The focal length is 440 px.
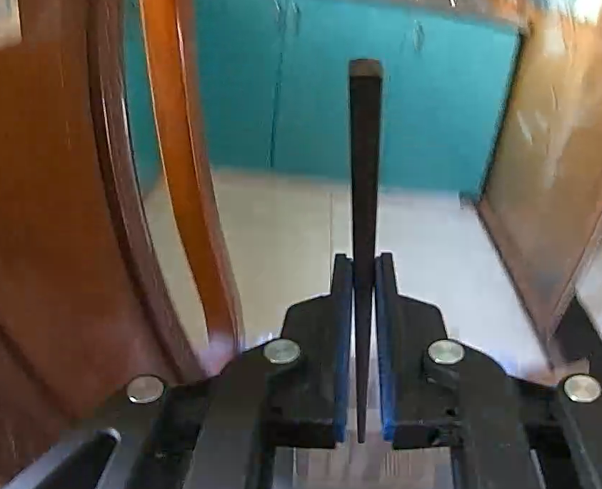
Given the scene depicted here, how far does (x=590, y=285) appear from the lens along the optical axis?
1.29 meters

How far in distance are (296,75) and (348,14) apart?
0.905 ft

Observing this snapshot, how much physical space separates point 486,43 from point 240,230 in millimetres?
1046

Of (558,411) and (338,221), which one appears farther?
(338,221)

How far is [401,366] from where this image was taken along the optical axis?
3.25 inches

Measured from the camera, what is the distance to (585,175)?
0.93 metres

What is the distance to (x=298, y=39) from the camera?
133.9 centimetres

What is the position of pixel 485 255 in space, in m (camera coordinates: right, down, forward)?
(0.627, 0.055, 1.414)

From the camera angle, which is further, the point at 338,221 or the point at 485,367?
the point at 338,221

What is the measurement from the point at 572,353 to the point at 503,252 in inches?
18.31

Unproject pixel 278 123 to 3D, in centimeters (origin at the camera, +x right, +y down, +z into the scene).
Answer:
(-8.4, -43.0, 152.4)

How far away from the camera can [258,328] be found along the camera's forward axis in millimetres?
1106

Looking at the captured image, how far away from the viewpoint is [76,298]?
164 mm

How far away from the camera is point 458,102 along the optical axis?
55.74 inches

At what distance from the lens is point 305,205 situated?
1.57m

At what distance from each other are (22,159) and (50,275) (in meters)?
0.04

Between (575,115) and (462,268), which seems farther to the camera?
(462,268)

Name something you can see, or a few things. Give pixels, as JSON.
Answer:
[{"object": "black chopstick", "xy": [363, 155]}]
